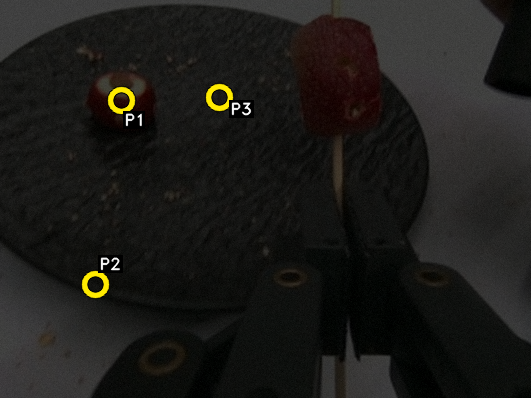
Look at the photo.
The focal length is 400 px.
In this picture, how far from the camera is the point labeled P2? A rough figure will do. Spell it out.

Five inches.

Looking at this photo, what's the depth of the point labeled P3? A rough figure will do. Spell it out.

Nine inches.

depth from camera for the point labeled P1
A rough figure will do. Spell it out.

Seven inches.

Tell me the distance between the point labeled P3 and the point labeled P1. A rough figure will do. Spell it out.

Two inches.

